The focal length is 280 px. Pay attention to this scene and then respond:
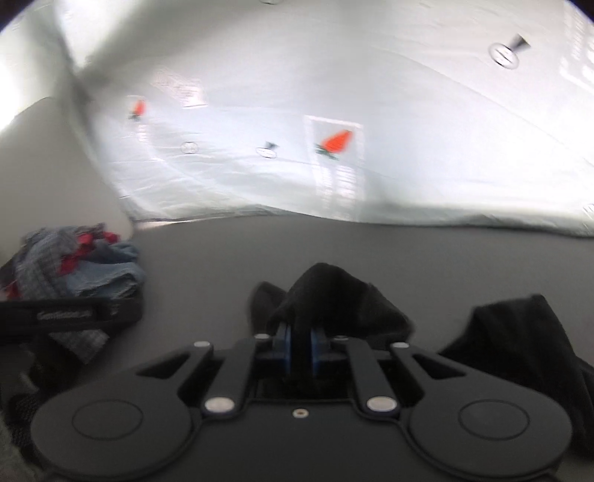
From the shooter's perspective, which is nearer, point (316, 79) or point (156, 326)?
point (316, 79)

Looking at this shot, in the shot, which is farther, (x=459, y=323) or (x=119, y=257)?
(x=119, y=257)

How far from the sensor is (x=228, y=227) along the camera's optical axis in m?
0.59

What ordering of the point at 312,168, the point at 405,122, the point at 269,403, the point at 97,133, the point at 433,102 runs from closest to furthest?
the point at 269,403
the point at 433,102
the point at 405,122
the point at 312,168
the point at 97,133

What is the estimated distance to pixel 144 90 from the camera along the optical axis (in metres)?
0.45

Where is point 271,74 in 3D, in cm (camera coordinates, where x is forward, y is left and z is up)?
(34.0, 4.6, 26.6)

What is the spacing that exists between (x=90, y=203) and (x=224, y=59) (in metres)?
0.61

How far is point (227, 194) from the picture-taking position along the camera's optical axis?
58.7 centimetres

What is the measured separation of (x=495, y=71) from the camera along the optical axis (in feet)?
0.67

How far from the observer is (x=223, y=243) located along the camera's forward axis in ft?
1.79

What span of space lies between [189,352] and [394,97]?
0.35 meters

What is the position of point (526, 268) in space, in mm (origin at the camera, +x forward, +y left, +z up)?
(301, -318, -18)

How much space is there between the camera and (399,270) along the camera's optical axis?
1.228ft

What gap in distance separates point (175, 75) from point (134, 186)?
1.338 ft

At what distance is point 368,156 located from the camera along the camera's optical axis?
38.7cm

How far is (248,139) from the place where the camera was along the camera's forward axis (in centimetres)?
45.4

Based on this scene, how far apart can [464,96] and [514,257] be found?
23.8 centimetres

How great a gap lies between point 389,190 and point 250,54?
309mm

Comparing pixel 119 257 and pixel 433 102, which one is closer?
pixel 433 102

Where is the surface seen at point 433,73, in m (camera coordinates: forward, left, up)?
(0.247, -0.153, 0.216)

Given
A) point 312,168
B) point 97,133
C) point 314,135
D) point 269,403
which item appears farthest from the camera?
point 97,133

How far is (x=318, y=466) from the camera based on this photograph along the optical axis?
39 millimetres

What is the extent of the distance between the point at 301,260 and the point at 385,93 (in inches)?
11.00
